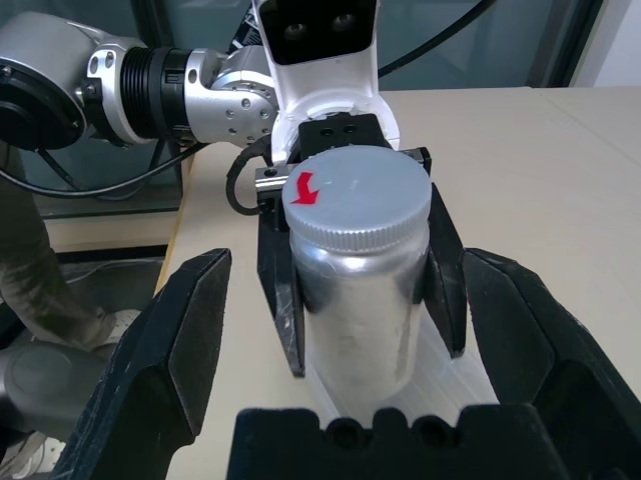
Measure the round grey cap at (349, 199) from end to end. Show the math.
Actual size ≈ 4.6 cm
Opposite edges: (282, 199), (430, 199)
Size in pixels = 430 - 282 = 148 px
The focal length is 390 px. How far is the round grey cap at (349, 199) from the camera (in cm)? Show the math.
Depth = focal length × actual size / size in pixels = 390 × 4.6 / 148 = 12.1 cm
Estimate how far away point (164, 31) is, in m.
1.120
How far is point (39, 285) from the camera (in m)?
0.849
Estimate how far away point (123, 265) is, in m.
1.236
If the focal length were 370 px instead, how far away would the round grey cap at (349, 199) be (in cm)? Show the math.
Depth = focal length × actual size / size in pixels = 370 × 4.6 / 148 = 11.5 cm
